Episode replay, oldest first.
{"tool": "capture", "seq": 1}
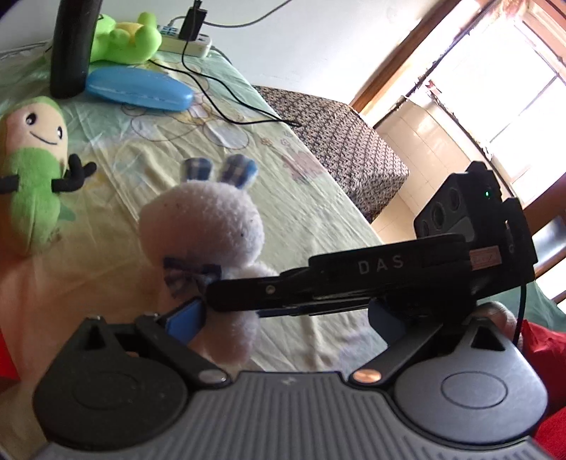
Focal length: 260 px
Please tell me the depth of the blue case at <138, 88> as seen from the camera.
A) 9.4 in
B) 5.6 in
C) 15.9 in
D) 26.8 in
A)

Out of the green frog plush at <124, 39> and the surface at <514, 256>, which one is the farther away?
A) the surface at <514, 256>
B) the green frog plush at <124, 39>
B)

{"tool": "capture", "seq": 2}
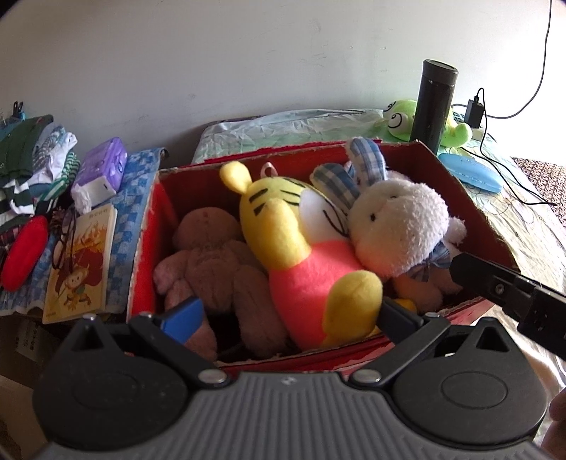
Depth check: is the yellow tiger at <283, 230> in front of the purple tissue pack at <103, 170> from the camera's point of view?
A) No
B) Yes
B)

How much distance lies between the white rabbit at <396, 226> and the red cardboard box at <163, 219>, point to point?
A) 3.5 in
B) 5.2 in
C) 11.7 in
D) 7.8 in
D)

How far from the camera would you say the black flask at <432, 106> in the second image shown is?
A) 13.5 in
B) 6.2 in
A)

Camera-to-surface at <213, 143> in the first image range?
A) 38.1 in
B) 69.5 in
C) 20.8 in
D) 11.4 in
D)

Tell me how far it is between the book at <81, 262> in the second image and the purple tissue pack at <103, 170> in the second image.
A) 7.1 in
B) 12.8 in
A)

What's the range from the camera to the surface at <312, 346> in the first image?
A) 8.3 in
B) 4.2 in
A)

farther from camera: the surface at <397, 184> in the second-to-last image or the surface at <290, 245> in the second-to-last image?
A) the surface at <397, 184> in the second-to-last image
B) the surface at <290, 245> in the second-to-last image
A)

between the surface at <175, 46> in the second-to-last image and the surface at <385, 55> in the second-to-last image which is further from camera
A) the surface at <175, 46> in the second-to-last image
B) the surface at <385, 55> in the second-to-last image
B)

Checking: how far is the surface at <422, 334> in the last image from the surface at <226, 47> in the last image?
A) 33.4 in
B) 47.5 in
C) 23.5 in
C)

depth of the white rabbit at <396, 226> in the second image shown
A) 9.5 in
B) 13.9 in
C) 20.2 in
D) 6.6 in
D)

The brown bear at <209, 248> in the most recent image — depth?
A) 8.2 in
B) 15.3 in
A)

